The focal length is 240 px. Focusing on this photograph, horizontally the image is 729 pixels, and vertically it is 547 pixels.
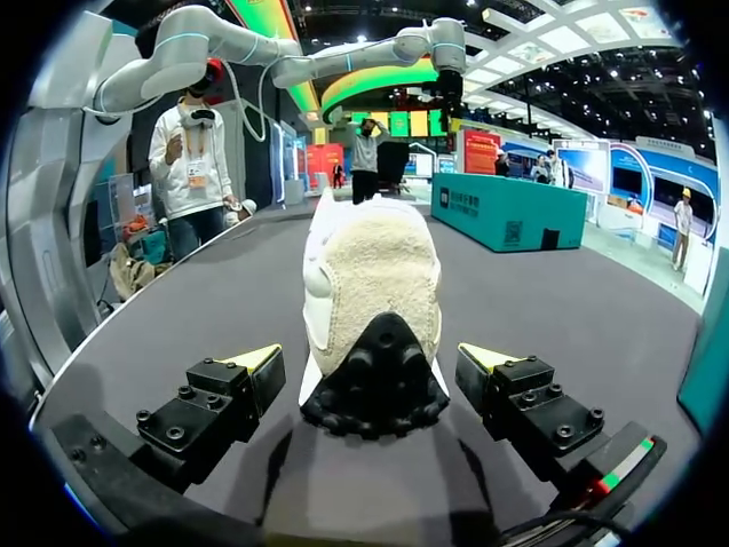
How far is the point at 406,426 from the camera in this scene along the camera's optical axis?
114mm

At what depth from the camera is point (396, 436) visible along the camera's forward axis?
0.382 ft

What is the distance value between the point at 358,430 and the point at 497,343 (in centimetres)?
14.0

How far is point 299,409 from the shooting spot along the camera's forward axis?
13.6 centimetres

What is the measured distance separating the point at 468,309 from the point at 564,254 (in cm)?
35.8

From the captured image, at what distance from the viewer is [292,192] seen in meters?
6.422

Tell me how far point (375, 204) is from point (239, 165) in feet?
16.660

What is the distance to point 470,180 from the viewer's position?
18.23 inches

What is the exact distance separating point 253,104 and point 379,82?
3.377m

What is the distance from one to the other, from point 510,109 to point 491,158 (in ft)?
7.483

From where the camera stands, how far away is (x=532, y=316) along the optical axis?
0.213 meters

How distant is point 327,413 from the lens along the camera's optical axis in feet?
0.388

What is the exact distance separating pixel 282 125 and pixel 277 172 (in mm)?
1456

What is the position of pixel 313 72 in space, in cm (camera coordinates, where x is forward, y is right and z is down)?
(52.3, -15.8, -58.9)

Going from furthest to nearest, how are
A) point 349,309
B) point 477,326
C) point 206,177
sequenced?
point 206,177, point 477,326, point 349,309

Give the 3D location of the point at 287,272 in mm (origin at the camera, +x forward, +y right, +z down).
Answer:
(341, -111, 0)

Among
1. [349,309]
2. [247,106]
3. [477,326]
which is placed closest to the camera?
[349,309]

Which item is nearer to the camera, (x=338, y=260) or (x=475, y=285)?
(x=338, y=260)

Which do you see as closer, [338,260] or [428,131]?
[338,260]

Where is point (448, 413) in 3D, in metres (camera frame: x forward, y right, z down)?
(0.128, 0.052, 0.089)

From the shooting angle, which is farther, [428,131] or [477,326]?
[428,131]

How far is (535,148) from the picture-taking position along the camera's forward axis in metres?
5.192

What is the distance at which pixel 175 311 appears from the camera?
0.760ft
